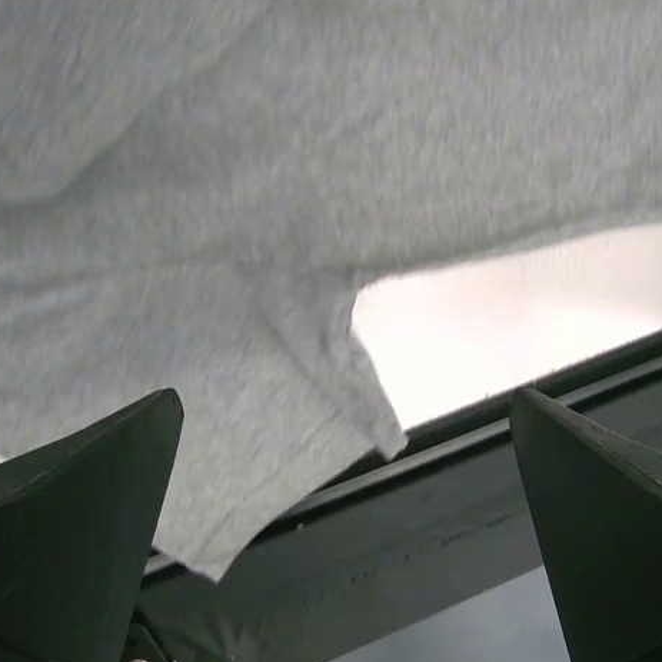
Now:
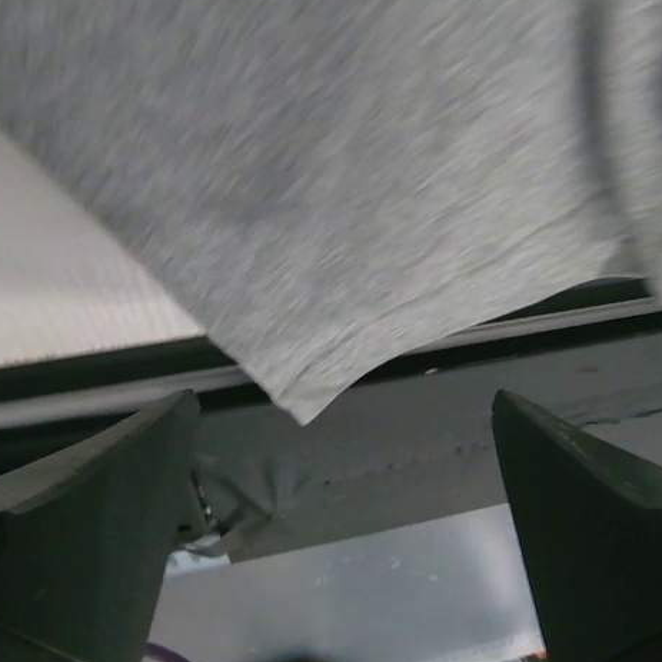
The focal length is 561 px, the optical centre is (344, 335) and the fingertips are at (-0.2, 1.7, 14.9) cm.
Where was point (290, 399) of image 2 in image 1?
[200, 565]
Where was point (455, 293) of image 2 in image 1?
[285, 474]
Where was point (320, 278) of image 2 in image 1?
[193, 486]
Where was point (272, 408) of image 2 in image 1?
[190, 575]
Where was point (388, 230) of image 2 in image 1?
[222, 451]
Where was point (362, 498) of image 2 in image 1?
[295, 633]
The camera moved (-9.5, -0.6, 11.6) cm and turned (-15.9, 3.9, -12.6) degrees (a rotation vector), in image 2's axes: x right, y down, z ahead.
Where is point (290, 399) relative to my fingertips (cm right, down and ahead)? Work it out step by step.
In image 1: (200, 565)
Lens distortion: small
Without the rotation = (200, 565) rotated by (15.9, -3.9, 12.6) degrees = (140, 363)
Parallax in x = 140 - 290 = -150 px
Pixels from centre = 140 - 344 = -204 px
Depth = (focal length · move right - pixels from centre · move ahead) / parallax = (561 · (-9.5) - (-204) · 11.6) / (-150) = (-5329.5 - (-2366.4)) / (-150) = -2963.1 / (-150) = 19.8 cm
Right of the camera = (x - centre x) · depth / focal length = (290 - 344) · 19.8 / 561 = -1.9 cm
Down from the camera = (y - centre y) · depth / focal length = (399 - 335) · 19.8 / 561 = 2.3 cm
From the fingertips = (right, down, depth) - fingertips = (-1.9, 2.3, 19.8) - (-0.2, 1.7, 14.9) = (-1.7, 0.6, 4.9) cm
Between the fingers? no
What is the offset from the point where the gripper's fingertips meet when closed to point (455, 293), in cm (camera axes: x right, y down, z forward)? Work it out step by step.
In image 1: (285, 474)
Lens distortion: small
Without the rotation = (285, 474) rotated by (15.9, -3.9, 12.6) degrees = (237, 297)
Parallax in x = 237 - 455 = -218 px
Pixels from centre = 237 - 344 = -107 px
Depth = (focal length · move right - pixels from centre · move ahead) / parallax = (561 · (-9.5) - (-107) · 11.6) / (-218) = (-5329.5 - (-1241.2)) / (-218) = -4088.3 / (-218) = 18.8 cm
Right of the camera = (x - centre x) · depth / focal length = (455 - 344) · 18.8 / 561 = 3.7 cm
Down from the camera = (y - centre y) · depth / focal length = (293 - 335) · 18.8 / 561 = -1.4 cm
From the fingertips = (right, down, depth) - fingertips = (3.7, -1.4, 18.8) - (-0.2, 1.7, 14.9) = (3.9, -3.1, 3.9) cm
Between the fingers? no
